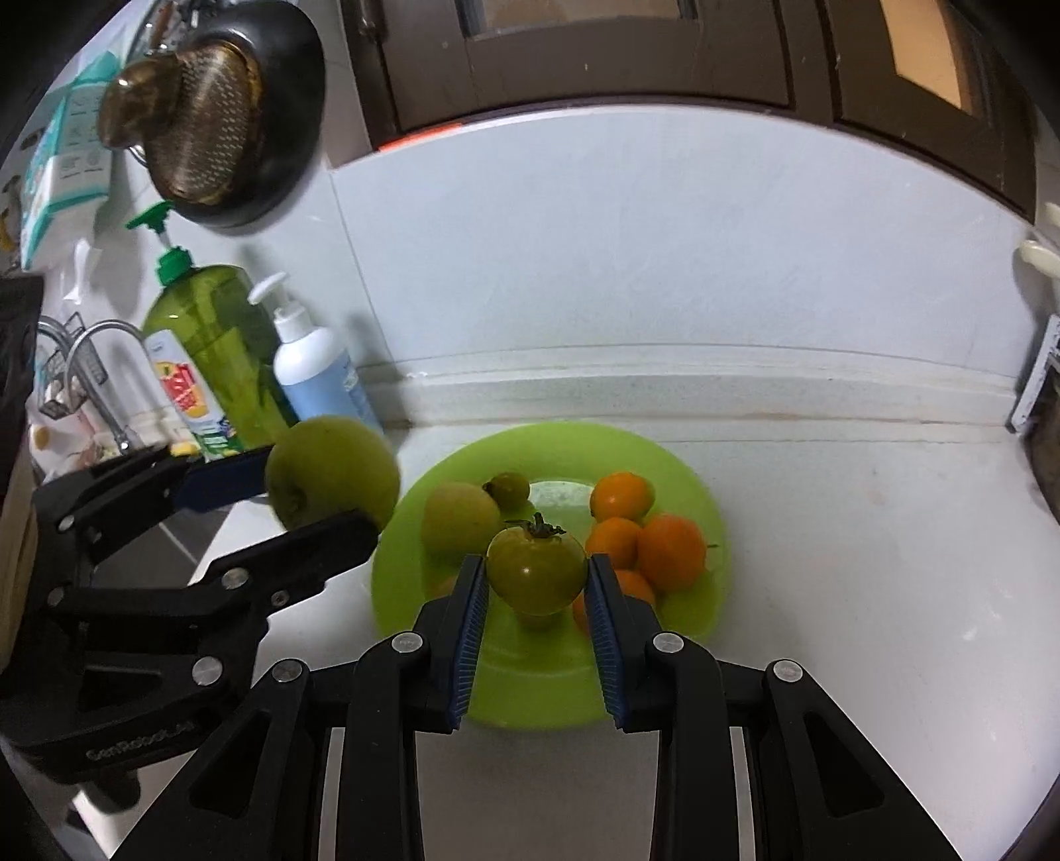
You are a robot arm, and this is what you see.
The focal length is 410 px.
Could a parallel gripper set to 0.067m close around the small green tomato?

Yes.

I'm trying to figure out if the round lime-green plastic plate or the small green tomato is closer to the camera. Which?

The small green tomato.

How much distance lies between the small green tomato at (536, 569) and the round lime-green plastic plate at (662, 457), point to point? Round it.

Approx. 0.19m.

